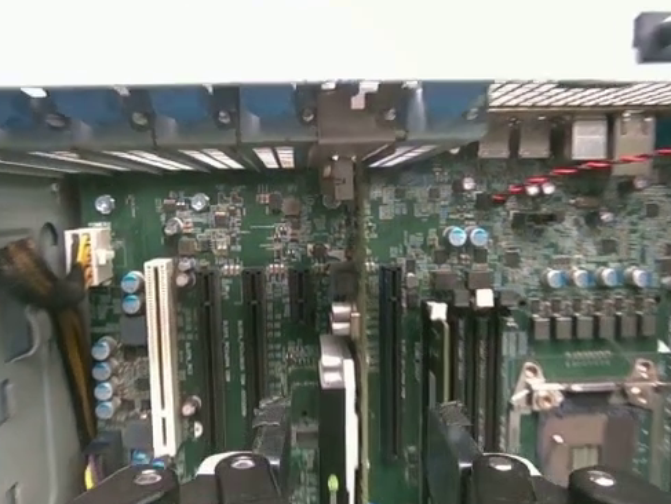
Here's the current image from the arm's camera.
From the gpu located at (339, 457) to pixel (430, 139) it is 109 mm.
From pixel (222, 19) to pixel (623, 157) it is 189 mm.
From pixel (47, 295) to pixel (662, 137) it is 260 mm.
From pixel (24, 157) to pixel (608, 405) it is 264 mm.
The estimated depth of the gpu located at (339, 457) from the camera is 181 mm.
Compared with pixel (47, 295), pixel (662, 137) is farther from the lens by 70 mm.
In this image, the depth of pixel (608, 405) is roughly 259 mm.
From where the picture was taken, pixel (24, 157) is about 150 mm away.
